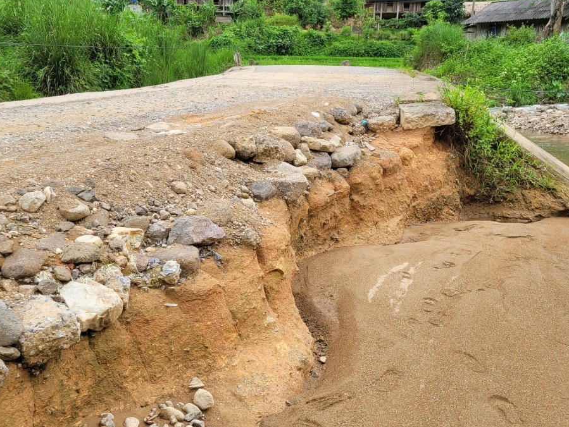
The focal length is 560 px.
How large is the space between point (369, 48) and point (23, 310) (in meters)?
25.2

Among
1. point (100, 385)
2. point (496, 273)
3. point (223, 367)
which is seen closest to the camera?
point (100, 385)

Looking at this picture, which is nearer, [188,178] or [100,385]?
[100,385]

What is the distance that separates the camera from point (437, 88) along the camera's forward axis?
740cm

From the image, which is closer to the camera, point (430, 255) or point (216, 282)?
point (216, 282)

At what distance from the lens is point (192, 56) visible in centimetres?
1024

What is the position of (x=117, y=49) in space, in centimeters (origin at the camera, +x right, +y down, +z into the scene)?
(-239, -234, 808)

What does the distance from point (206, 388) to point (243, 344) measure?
1.12ft

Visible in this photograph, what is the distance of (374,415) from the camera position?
240 cm

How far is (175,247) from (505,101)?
14.8 metres

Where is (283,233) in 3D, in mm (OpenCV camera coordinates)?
(-5, 113, 3188)

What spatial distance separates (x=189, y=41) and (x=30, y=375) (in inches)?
452

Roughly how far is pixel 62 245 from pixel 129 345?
0.51 metres

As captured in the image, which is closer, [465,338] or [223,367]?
[223,367]

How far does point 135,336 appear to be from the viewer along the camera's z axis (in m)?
2.27

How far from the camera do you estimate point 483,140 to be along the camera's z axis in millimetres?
5439

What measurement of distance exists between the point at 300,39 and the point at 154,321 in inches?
980

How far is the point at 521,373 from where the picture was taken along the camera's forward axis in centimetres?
280

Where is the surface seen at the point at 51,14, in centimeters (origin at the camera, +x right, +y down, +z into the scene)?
(-305, -259, 739)

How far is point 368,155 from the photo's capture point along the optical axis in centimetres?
466

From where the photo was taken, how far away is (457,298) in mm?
3466

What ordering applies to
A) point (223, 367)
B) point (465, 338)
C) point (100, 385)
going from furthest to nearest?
point (465, 338)
point (223, 367)
point (100, 385)

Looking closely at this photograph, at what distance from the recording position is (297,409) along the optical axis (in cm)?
245
